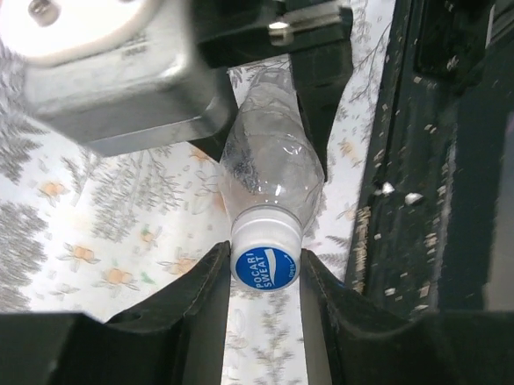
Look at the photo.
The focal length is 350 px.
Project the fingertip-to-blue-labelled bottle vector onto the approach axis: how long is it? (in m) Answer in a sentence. The along-axis distance from the fingertips to the blue-labelled bottle works out to 0.034 m.
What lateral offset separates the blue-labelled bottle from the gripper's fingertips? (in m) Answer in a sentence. The arm's lateral step to align the jaws with the blue-labelled bottle is 0.003 m to the right.
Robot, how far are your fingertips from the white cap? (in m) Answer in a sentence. From the end effector fingertips to the white cap it is 0.015 m.
